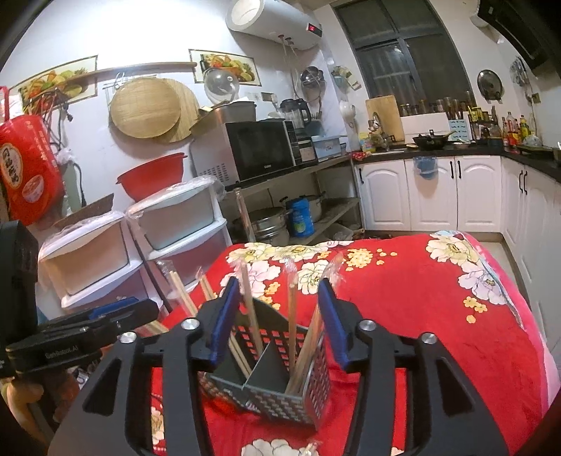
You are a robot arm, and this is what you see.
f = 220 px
The distance from the camera to the grey perforated metal utensil holder seen at (281, 403) is 157 millimetres.
The red floral cloth seen at (421, 316) lies at roughly 273 millimetres from the camera.
Between the microwave seen at (259, 147) and point (255, 336), the more distant from the lens is the microwave seen at (259, 147).
Measured in 3D, the distance from point (230, 365) to the microwave seen at (259, 147) is 887 millimetres.
Looking at point (230, 365) and point (428, 247), what sits nearer the lens is point (230, 365).
Between point (436, 290) and point (110, 298), the one that lies farther from the camera is point (110, 298).
The actual distance between the red floral cloth seen at (421, 316) and point (229, 149) is close to 830 millimetres.
The z-distance from the camera to point (441, 331) is 226 millimetres.
